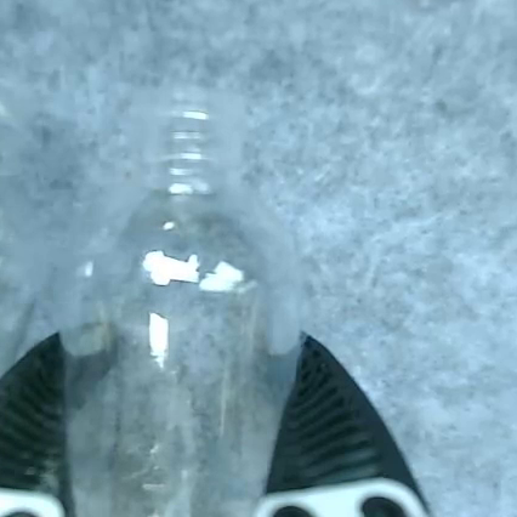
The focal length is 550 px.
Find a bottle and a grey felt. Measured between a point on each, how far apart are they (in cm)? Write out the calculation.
Bottle: at (182, 335), depth ≈ 11.1 cm
Grey felt: at (401, 64), depth ≈ 10.0 cm
Gap across the image ≈ 6.5 cm
Depth gap = 11.1 - 10.0 = 1.1 cm
Distance = sqrt(gap across the image^2 + depth gap^2) = sqrt(6.5^2 + 1.1^2) = 6.6 cm
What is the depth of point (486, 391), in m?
0.121
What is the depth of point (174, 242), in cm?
10.9
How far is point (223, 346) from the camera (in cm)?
11.1
